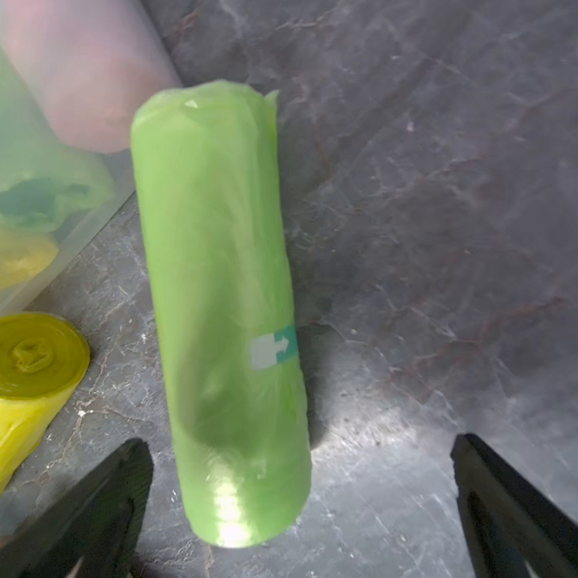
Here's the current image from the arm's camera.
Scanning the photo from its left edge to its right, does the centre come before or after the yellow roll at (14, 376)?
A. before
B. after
B
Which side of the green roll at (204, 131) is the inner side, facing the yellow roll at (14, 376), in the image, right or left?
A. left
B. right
A
